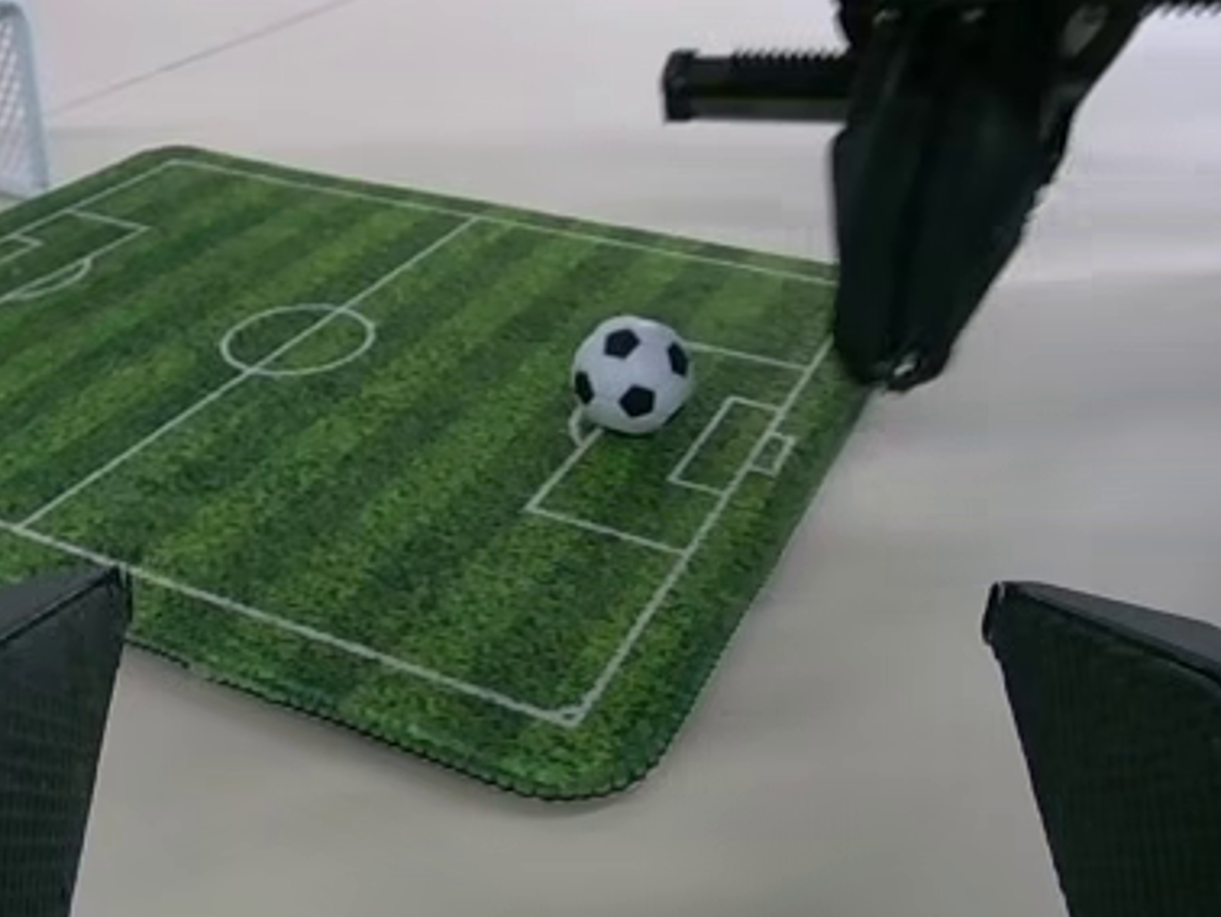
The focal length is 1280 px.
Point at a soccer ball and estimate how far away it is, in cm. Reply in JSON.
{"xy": [634, 372], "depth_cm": 24.4}
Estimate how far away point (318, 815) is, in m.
0.170
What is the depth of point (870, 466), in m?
0.240
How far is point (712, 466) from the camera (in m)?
0.239
